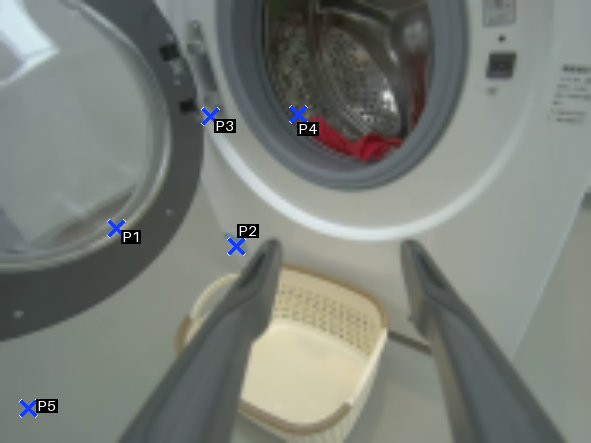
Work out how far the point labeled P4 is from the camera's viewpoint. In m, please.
0.498 metres

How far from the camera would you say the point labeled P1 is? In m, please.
0.393 metres

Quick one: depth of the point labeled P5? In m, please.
0.528 metres

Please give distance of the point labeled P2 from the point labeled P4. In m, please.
0.291 metres

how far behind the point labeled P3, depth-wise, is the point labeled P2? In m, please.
0.160 metres

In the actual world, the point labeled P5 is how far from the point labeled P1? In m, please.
0.405 metres

